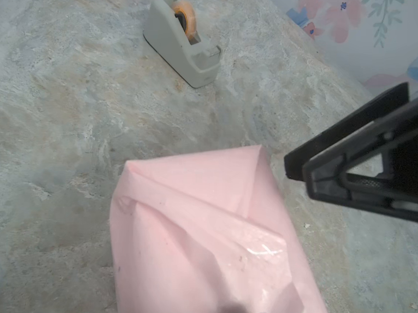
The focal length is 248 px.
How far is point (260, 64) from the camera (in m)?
0.428
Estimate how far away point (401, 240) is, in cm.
34.2
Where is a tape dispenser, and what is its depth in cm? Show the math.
Position in the image: (182, 45)
Endpoints: (150, 5), (218, 72)
Size in the image = sqrt((218 - 150)^2 + (72 - 5)^2) = 95 px
True size ≈ 12.3 cm
Distance from the camera = focal length * true size / size in the image = 248 * 12.3 / 95 = 32.1 cm
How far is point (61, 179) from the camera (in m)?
0.238
